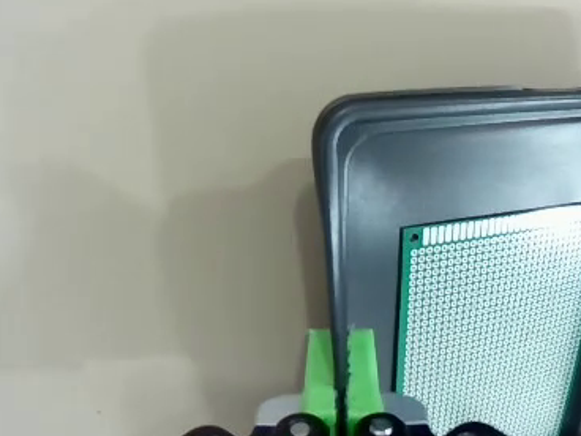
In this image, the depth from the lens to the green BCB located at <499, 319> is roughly 16.7 cm.
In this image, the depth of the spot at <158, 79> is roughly 14.1 cm.
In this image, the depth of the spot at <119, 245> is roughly 15.0 cm.
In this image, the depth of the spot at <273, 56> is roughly 14.6 cm.
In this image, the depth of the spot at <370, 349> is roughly 13.6 cm.
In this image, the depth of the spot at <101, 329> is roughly 15.6 cm.
